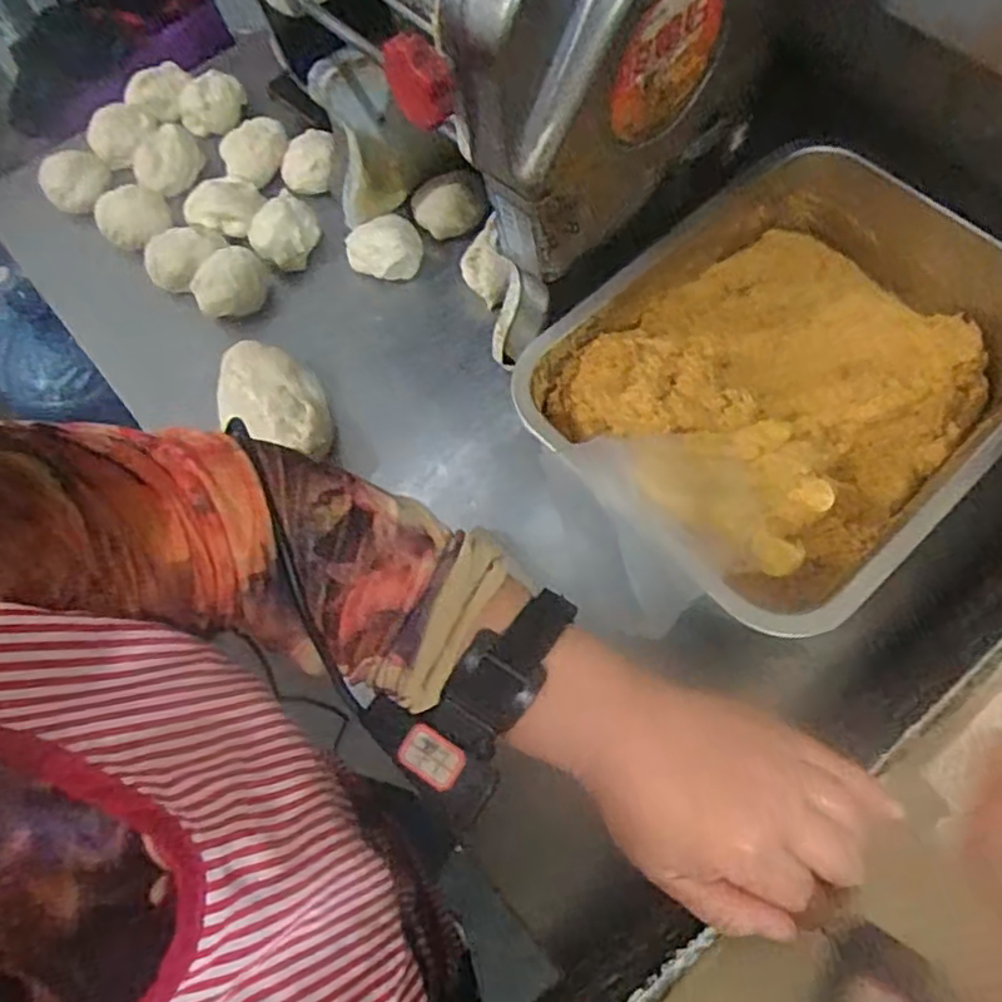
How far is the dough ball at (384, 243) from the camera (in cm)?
70.7
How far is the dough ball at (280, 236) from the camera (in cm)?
71.8
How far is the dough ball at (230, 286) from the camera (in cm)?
70.2
